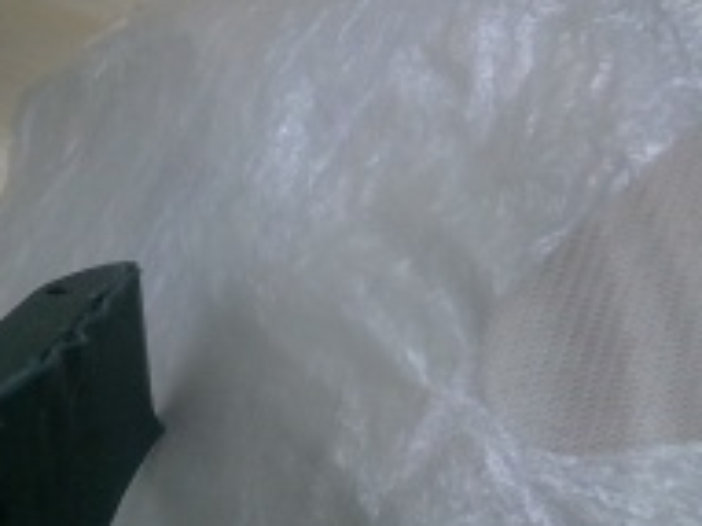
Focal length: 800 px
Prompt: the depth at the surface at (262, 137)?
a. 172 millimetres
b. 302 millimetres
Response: a

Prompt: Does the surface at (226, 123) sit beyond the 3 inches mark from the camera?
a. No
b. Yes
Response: b

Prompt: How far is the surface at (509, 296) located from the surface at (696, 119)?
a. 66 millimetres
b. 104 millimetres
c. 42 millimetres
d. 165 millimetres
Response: c

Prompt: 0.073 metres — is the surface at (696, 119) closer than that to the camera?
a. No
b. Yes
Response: a

